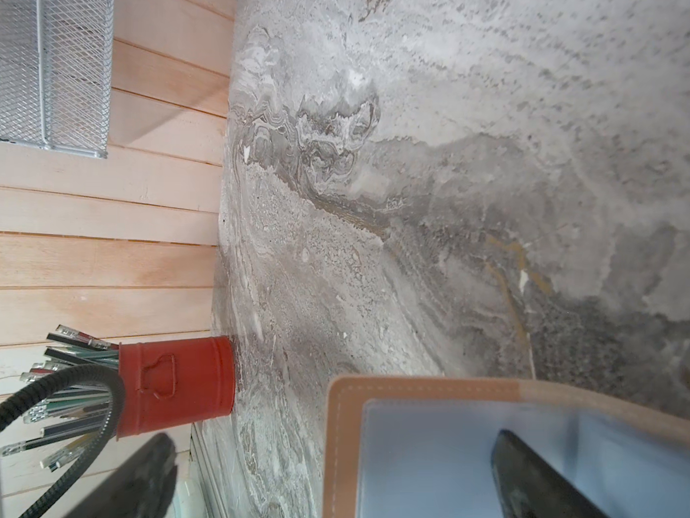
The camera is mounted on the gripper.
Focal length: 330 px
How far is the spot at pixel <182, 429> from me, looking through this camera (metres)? 0.570
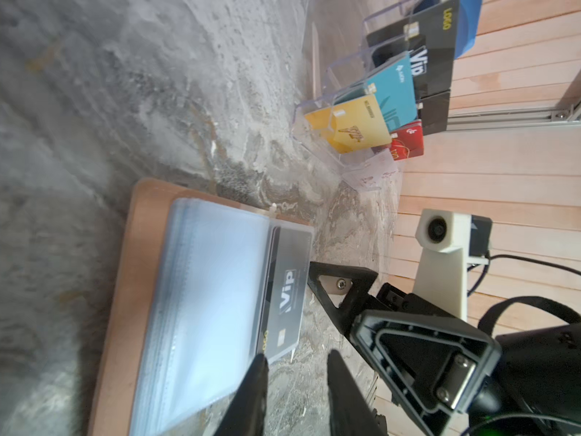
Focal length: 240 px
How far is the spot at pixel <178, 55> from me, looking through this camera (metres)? 0.108
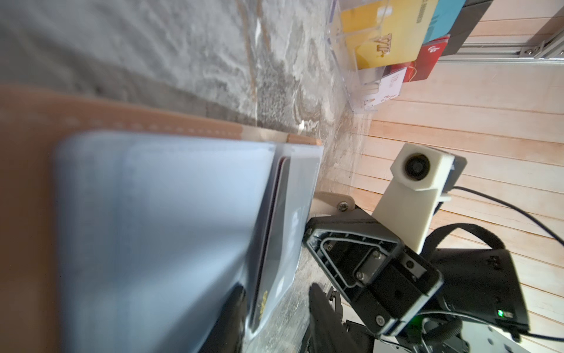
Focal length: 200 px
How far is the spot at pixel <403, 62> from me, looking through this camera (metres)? 0.185
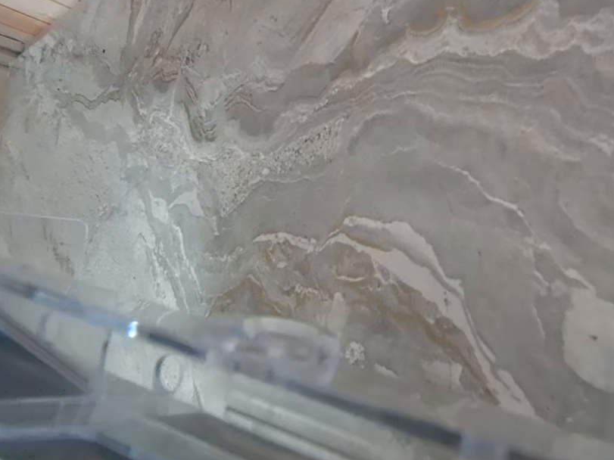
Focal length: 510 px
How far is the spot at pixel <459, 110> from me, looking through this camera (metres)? 0.163
